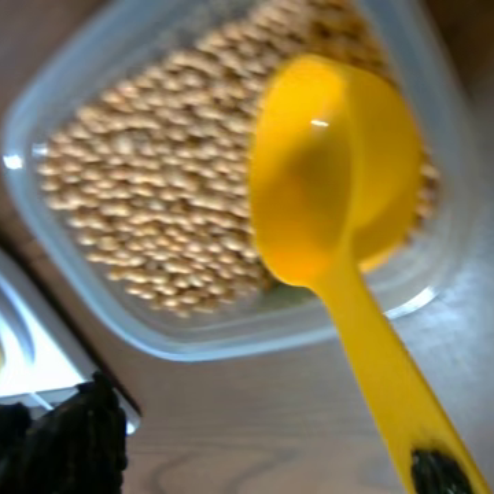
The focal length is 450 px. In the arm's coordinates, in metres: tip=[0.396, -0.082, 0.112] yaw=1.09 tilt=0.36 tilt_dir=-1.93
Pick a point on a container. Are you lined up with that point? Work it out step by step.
Container: at (280, 321)
Going straight down, the gripper lands at: (366, 263)
Offset right in the picture: about -0.027 m
Offset up in the picture: about -0.026 m
Picture right, in the arm's axes = (cos(yaw), sin(yaw)) = (cos(1.09), sin(1.09)) = (0.462, 0.887)
Picture up, in the arm's axes = (-sin(yaw), cos(yaw)) = (-0.887, 0.462)
Move = offset right * picture right + offset up * picture up = -0.027 * (0.462, 0.887) + (-0.026) * (-0.887, 0.462) = (0.011, -0.036) m
New position = tip + move = (0.396, -0.082) + (0.011, -0.036) = (0.407, -0.118) m
Length of the move = sqrt(0.011^2 + (-0.036)^2) = 0.038 m
Lined up (within 0.02 m)? 0.038 >= 0.02, so no
